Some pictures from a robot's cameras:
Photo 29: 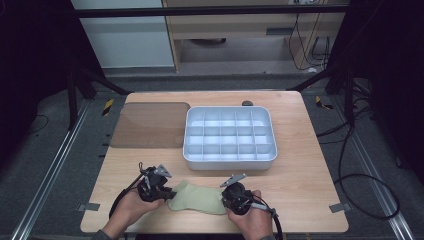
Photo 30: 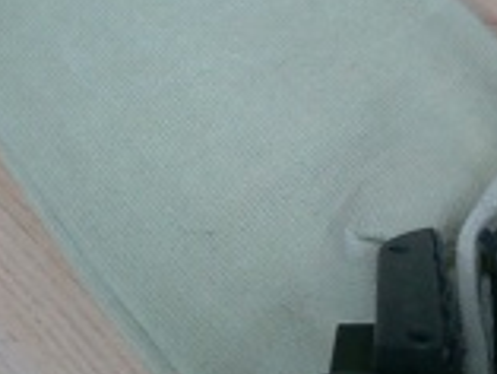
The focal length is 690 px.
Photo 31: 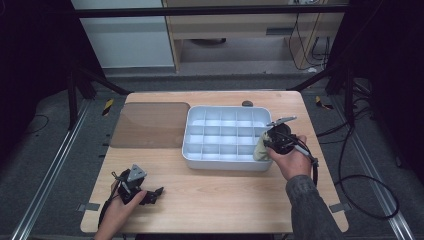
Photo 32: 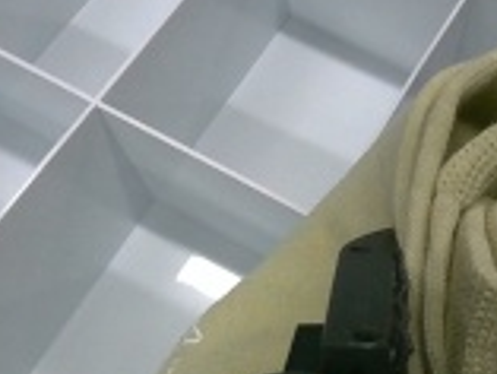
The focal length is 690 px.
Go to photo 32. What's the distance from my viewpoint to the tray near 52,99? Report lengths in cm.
19 centimeters
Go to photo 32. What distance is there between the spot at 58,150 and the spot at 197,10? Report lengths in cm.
6 centimeters
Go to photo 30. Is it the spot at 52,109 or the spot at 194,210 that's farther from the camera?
the spot at 52,109
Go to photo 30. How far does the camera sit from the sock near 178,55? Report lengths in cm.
12 centimeters
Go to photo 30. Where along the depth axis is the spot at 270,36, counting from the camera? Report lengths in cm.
11 centimeters
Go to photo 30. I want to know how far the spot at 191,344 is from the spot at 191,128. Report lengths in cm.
3 centimeters
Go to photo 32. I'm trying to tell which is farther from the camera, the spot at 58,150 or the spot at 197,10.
the spot at 197,10
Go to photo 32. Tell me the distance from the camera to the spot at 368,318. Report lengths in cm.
8 centimeters
